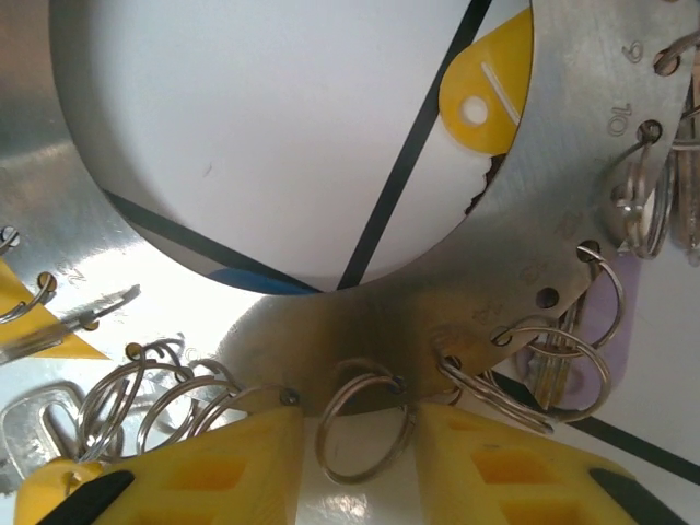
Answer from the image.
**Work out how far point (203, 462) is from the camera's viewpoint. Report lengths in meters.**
0.070 meters

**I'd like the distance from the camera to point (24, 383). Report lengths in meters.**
0.096 meters

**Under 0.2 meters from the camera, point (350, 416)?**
Yes

